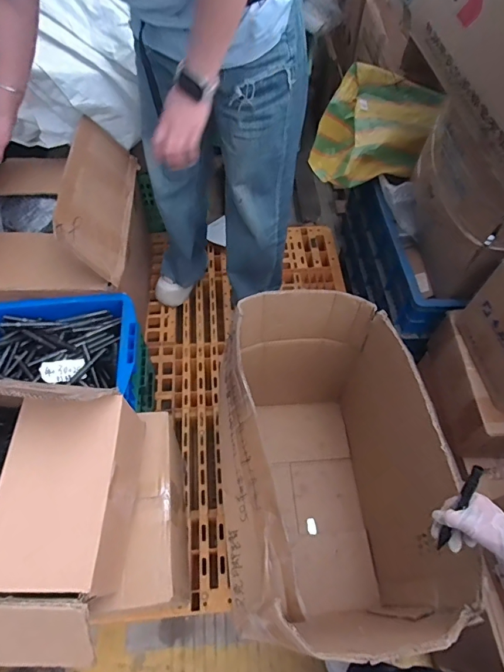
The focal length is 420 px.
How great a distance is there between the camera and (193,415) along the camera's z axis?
1.197 meters

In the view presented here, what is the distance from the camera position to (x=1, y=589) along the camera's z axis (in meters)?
0.528

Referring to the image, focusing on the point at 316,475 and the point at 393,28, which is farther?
the point at 393,28

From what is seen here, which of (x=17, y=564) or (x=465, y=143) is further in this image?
(x=465, y=143)

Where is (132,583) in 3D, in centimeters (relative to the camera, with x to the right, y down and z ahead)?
(-19.8, 41.2, 70.4)

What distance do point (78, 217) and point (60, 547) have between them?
0.689 meters

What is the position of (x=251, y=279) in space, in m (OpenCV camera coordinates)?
(-0.002, -0.155, 1.158)

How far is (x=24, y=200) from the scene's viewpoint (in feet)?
3.692

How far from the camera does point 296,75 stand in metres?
0.789

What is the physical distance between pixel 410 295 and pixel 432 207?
0.661 feet

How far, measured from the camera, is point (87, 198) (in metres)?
1.002

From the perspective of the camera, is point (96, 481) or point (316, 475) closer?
point (96, 481)

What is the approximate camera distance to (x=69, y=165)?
1009 mm

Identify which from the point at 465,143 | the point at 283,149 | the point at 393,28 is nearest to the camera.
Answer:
the point at 465,143

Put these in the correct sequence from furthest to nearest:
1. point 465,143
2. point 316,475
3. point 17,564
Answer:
point 316,475, point 465,143, point 17,564

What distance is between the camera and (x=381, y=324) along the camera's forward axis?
815 millimetres

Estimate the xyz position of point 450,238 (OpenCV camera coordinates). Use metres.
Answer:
(0.423, -0.206, 0.900)

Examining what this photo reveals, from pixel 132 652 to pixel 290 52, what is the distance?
1347 mm

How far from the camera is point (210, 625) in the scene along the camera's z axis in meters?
1.066

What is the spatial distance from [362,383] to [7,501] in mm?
744

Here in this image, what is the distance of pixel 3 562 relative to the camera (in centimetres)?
54.3

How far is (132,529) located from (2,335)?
54.5cm

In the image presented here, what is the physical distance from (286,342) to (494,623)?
64.8 centimetres
